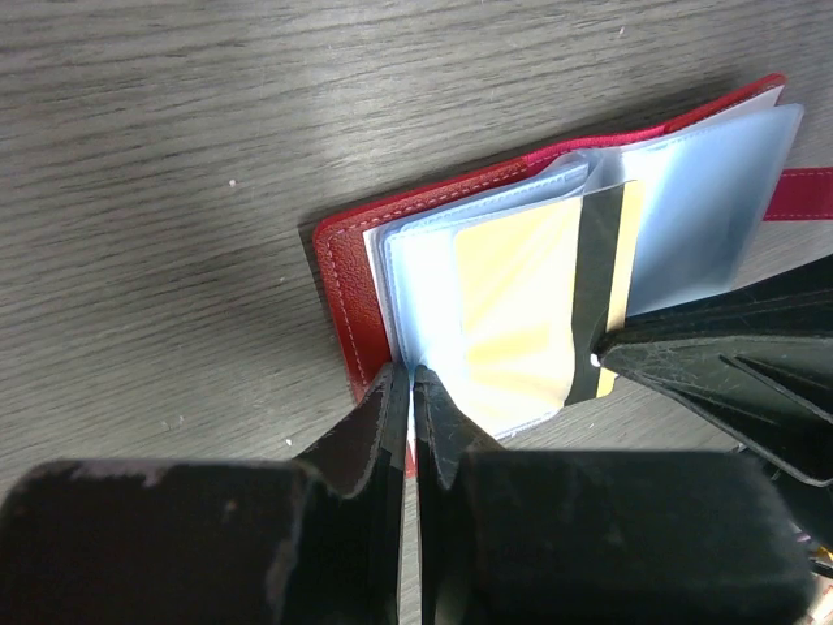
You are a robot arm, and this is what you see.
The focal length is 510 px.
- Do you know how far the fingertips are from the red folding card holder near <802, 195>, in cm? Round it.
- approximately 15 cm
